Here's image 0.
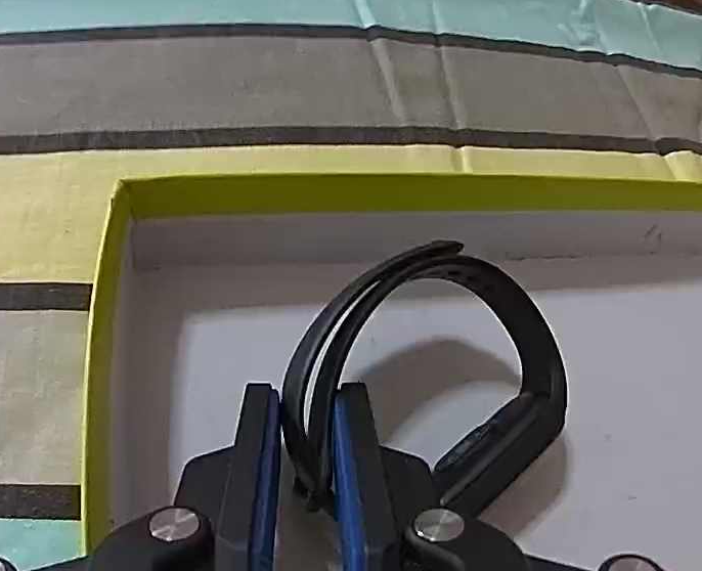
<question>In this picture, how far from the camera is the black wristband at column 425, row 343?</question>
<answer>0.158 m</answer>
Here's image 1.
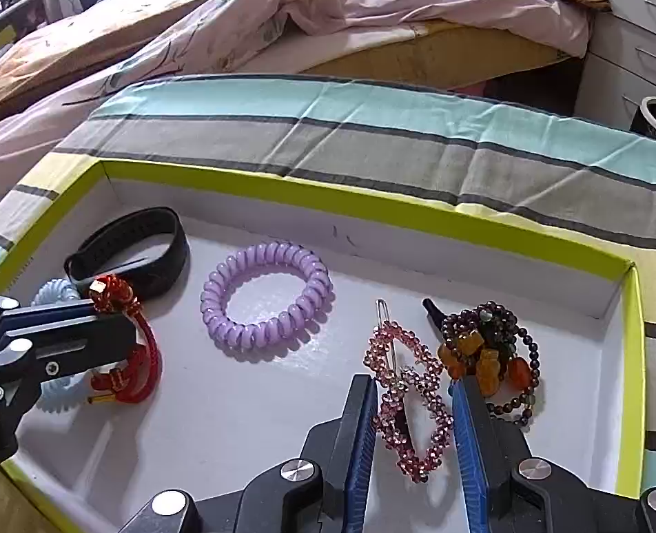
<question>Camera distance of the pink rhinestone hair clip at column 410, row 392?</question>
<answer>0.136 m</answer>
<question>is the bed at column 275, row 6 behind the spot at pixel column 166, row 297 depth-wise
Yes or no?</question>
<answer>yes</answer>
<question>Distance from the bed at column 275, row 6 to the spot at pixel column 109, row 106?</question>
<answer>0.396 m</answer>
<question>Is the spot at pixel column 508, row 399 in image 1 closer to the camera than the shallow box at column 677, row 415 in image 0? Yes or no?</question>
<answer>yes</answer>
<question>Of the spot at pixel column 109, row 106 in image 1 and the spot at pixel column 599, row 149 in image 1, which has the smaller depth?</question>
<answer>the spot at pixel column 599, row 149 in image 1</answer>
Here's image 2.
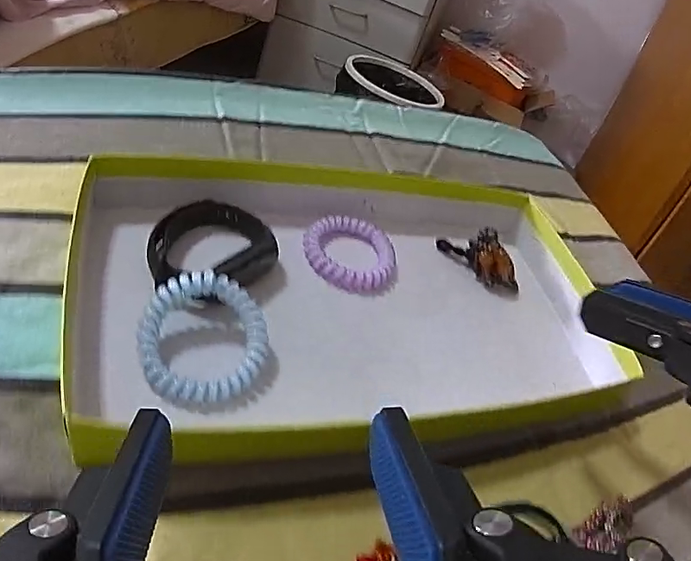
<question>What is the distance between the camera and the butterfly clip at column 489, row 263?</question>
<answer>0.307 m</answer>
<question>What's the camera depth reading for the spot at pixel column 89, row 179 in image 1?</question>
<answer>0.222 m</answer>
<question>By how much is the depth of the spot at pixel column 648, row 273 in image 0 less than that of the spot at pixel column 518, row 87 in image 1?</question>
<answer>0.953 m</answer>
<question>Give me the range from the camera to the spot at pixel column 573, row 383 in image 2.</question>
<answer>0.283 m</answer>
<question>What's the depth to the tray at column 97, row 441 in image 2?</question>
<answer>0.154 m</answer>
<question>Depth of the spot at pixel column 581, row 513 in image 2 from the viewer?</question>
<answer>0.225 m</answer>
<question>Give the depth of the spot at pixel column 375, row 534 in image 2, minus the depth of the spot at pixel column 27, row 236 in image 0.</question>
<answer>0.039 m</answer>
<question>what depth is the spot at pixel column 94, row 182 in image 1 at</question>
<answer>0.224 m</answer>
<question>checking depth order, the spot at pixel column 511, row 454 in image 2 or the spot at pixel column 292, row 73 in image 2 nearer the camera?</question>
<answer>the spot at pixel column 511, row 454 in image 2</answer>
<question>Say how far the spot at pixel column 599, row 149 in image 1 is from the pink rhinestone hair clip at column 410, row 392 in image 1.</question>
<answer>0.196 m</answer>
